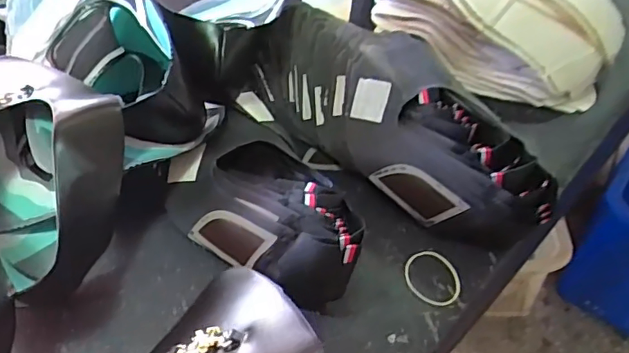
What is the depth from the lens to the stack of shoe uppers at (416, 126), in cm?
52.9
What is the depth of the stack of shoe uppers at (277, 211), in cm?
45.8
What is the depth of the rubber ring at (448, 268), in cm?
45.8
